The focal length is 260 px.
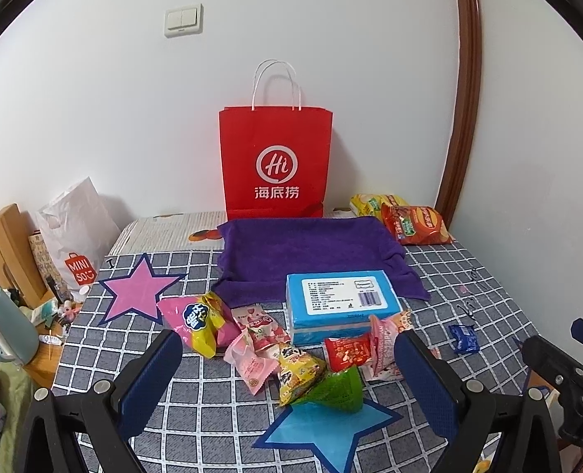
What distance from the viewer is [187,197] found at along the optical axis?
0.633 m

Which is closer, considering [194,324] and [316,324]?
[194,324]

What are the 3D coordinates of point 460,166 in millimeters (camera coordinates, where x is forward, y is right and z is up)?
(678, 550, 243)

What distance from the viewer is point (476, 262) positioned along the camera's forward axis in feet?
1.712

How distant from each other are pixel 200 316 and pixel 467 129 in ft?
2.847

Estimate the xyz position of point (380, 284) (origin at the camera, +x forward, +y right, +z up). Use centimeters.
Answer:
(36.0, 13.3, -7.0)

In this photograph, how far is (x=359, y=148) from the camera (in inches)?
25.75

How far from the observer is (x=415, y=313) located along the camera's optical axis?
38.5cm

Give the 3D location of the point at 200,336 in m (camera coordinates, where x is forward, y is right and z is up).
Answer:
(0.283, -0.114, -0.123)

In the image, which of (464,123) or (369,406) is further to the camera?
(464,123)

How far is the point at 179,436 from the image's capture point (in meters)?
0.197

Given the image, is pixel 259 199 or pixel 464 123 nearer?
pixel 259 199

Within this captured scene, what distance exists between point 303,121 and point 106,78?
0.507m

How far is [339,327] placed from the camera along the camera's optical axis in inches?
12.71

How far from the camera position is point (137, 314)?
35.1cm

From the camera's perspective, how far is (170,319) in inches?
11.54

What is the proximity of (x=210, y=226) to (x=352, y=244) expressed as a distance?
33.6 centimetres

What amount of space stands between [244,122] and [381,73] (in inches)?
15.67

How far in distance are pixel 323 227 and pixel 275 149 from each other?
0.203 m

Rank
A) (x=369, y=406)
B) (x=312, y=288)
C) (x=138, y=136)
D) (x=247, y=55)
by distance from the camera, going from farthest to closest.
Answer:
(x=138, y=136), (x=247, y=55), (x=312, y=288), (x=369, y=406)

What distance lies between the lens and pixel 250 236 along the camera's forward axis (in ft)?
1.733

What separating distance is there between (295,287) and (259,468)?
242 mm

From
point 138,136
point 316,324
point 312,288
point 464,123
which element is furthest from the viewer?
point 464,123
